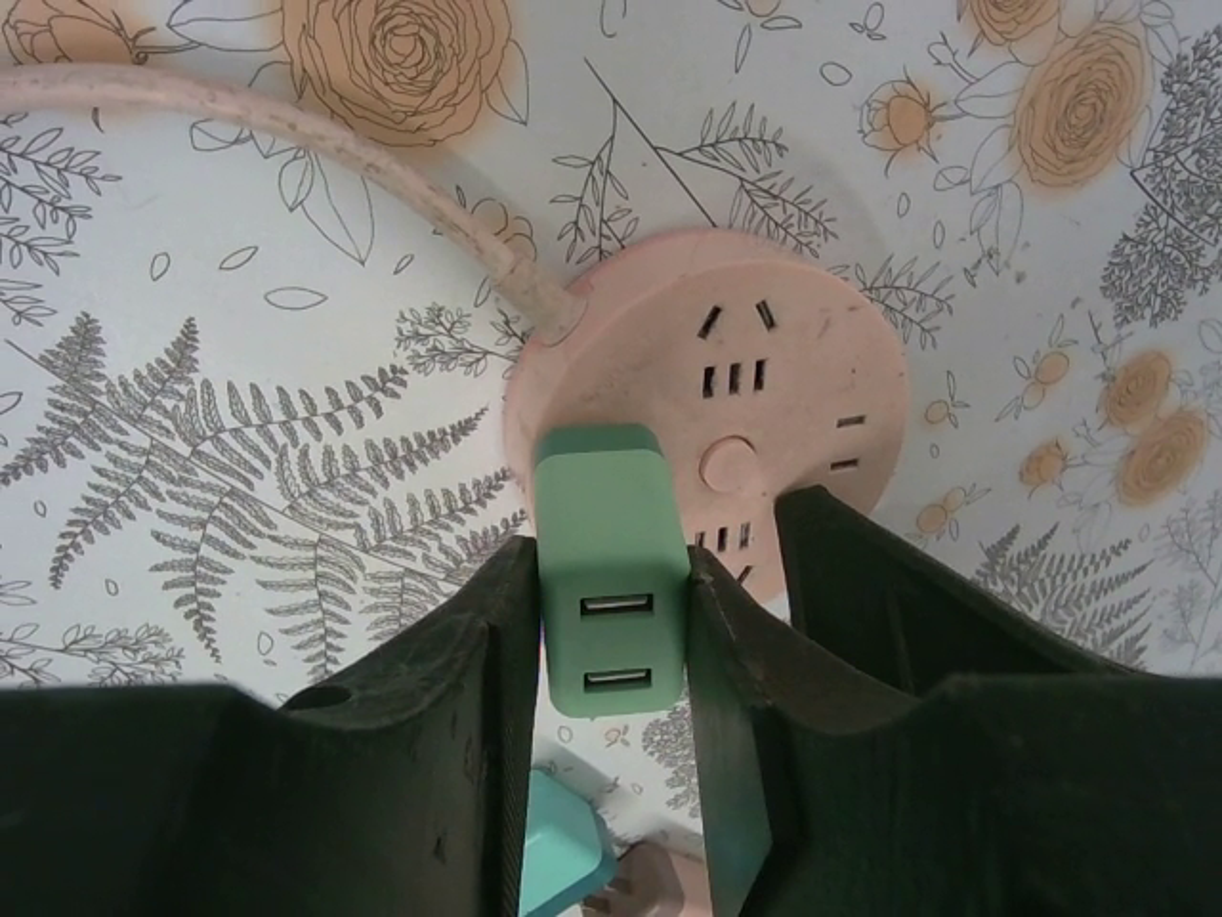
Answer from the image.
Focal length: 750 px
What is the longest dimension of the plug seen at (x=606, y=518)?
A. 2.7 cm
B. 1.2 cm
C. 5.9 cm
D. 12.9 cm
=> C
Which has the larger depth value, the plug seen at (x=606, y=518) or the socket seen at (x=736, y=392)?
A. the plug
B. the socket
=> B
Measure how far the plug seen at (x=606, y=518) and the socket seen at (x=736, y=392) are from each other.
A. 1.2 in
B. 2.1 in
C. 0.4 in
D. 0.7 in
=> B
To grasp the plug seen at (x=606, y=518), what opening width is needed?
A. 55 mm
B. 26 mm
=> B
